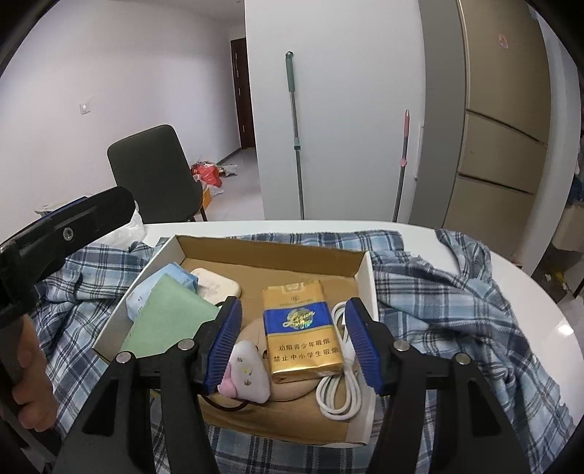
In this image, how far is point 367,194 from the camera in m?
1.258

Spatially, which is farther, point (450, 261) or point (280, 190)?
point (280, 190)

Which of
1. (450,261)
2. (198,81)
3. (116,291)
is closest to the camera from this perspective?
(116,291)

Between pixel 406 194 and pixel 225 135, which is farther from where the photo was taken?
pixel 225 135

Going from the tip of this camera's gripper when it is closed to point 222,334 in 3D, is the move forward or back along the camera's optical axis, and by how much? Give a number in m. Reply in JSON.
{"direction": "back", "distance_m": 0.046}

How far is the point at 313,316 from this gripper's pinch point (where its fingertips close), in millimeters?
50

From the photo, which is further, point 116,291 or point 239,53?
point 239,53

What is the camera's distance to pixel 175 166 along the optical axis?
896mm

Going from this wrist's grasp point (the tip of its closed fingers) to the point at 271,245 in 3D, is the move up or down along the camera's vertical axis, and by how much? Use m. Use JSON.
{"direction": "up", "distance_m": 0.034}

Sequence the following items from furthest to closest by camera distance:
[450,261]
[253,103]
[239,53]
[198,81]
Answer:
[239,53] > [198,81] > [253,103] > [450,261]

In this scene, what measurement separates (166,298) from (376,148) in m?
1.219

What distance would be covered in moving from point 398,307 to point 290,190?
1.201 meters

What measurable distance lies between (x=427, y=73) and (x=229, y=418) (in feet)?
4.513

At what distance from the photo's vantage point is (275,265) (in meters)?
0.258

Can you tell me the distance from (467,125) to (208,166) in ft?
7.690

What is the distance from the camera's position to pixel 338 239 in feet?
1.040

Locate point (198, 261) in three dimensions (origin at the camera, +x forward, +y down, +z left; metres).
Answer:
(0.277, 0.024, 0.122)

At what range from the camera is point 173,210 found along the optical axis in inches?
39.36

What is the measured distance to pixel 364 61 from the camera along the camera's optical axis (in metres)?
0.812

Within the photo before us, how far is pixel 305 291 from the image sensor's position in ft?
0.639

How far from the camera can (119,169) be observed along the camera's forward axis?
2.414ft

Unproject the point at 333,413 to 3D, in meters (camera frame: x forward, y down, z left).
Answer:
(0.119, 0.116, -0.029)

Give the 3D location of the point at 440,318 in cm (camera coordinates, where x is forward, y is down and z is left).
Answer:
(16.7, 7.0, -14.0)

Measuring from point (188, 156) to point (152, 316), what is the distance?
9.078 feet

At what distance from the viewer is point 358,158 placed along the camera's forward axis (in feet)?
3.749

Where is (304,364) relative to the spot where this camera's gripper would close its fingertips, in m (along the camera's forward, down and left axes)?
(0.007, 0.046, -0.008)

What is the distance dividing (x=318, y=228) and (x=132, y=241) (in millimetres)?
314
